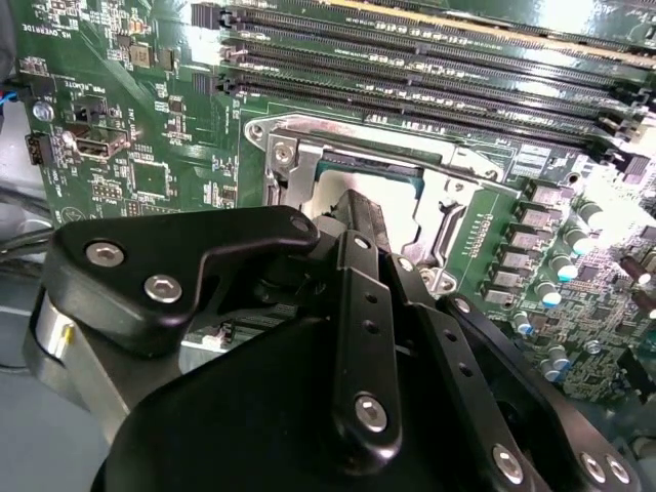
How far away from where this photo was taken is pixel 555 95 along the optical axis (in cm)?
14.2

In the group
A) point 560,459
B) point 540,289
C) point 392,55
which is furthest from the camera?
point 540,289

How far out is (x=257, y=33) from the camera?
138mm

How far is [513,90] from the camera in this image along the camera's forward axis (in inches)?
5.60

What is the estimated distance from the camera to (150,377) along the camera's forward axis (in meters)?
0.070

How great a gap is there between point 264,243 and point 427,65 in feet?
0.291

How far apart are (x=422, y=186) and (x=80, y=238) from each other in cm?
12.3

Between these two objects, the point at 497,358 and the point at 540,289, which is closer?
the point at 497,358

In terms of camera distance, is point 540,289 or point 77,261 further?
point 540,289

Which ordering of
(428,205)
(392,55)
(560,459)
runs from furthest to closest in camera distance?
(428,205) > (392,55) > (560,459)

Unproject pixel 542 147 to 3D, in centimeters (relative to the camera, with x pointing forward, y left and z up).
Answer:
(15.1, -8.1, 3.6)

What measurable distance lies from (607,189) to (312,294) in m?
0.131

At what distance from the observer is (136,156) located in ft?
0.565

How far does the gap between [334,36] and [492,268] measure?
118mm

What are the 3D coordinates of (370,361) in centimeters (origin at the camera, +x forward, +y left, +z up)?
(7.5, -0.8, -2.2)

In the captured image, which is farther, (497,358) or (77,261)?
(497,358)

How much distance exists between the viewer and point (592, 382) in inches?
8.56

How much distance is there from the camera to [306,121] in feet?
0.512

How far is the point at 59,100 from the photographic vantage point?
0.533 feet

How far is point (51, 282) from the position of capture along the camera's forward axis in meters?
0.071

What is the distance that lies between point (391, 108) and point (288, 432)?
12.0 cm

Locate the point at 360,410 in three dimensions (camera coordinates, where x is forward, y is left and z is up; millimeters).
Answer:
(64, -5, -27)

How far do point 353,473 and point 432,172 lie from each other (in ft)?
0.393
